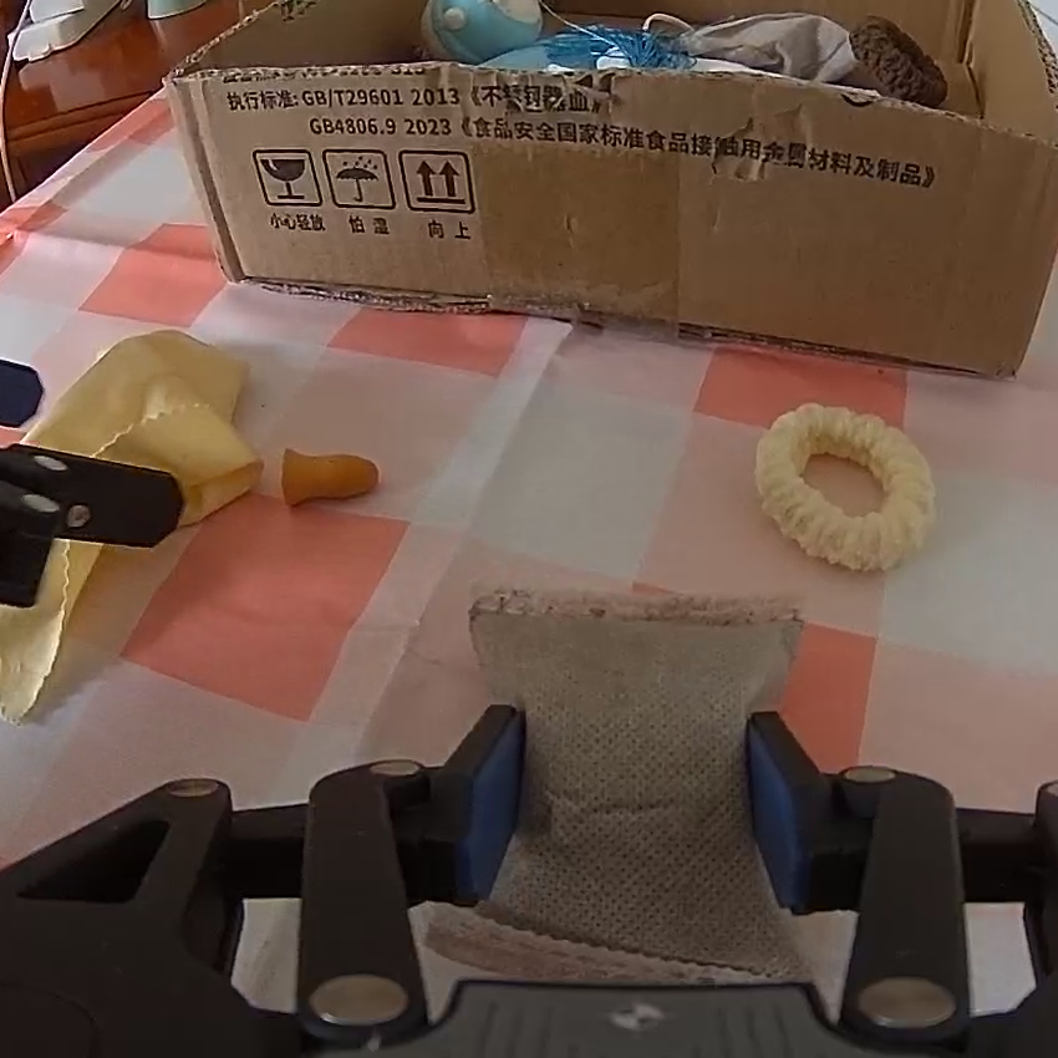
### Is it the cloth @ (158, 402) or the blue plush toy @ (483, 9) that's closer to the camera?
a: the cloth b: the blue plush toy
a

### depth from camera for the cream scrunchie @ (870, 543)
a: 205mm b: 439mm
a

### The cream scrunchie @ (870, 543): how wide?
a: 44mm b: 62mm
a

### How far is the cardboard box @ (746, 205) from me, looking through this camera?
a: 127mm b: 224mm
b

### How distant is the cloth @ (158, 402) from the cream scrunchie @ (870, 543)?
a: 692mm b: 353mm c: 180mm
c

